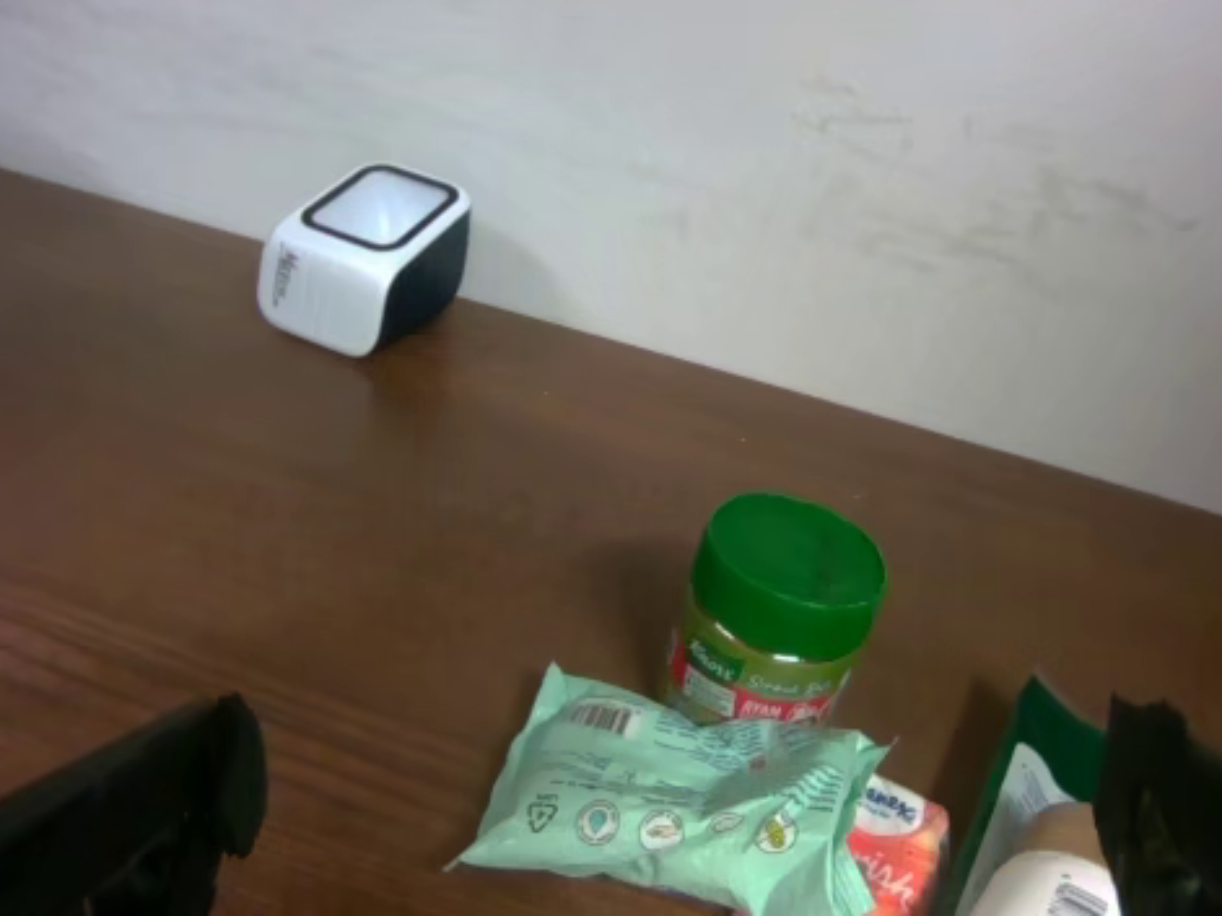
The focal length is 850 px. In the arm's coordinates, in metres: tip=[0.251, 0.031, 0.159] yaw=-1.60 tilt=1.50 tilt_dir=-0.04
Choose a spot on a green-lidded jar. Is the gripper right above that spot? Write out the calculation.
Green-lidded jar: pixel (787, 564)
Spot straight below the gripper: below the picture
Offset right in the picture ~ 0.061 m
Offset up in the picture ~ 0.163 m
Picture right, in the arm's axes = (cos(yaw), sin(yaw)) = (cos(-1.60), sin(-1.60)) = (-0.029, -1.000)
Picture up, in the arm's axes = (-sin(yaw), cos(yaw)) = (1.000, -0.029)
Move = offset right * picture right + offset up * picture up = 0.061 * (-0.029, -1.000) + 0.163 * (1.000, -0.029) = (0.161, -0.066) m
Target = tip + move = (0.251, 0.031) + (0.161, -0.066) = (0.412, -0.035) m
Length of the move = sqrt(0.161**2 + (-0.066)**2) = 0.174 m
Lined up (within 0.02 m)? 0.174 >= 0.02, so no
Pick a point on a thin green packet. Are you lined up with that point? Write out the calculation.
Thin green packet: pixel (668, 803)
Spot straight below the gripper: below the picture
Offset right in the picture ~ 0.030 m
Offset up in the picture ~ 0.098 m
Picture right, in the arm's axes = (cos(yaw), sin(yaw)) = (cos(-1.60), sin(-1.60)) = (-0.029, -1.000)
Picture up, in the arm's axes = (-sin(yaw), cos(yaw)) = (1.000, -0.029)
Move = offset right * picture right + offset up * picture up = 0.030 * (-0.029, -1.000) + 0.098 * (1.000, -0.029) = (0.097, -0.033) m
Target = tip + move = (0.251, 0.031) + (0.097, -0.033) = (0.348, -0.002) m
Length of the move = sqrt(0.097**2 + (-0.033)**2) = 0.102 m
Lined up (within 0.02 m)? 0.102 >= 0.02, so no
